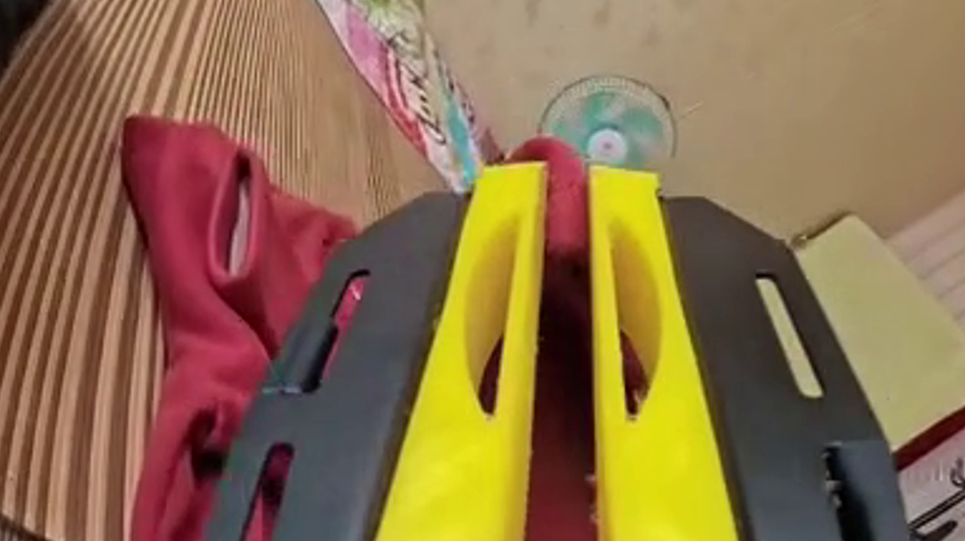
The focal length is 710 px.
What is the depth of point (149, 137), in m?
0.34
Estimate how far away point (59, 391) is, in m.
0.22
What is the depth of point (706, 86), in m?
2.22
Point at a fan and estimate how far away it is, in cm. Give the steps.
Location: (610, 122)
Edges: (543, 114), (671, 127)
Size in the image = sqrt((671 - 543)**2 + (127 - 114)**2) = 129 px
Actual size ~ 34.1 cm
Distance from the camera = focal length * actual size / size in the image = 710 * 34.1 / 129 = 187.7 cm
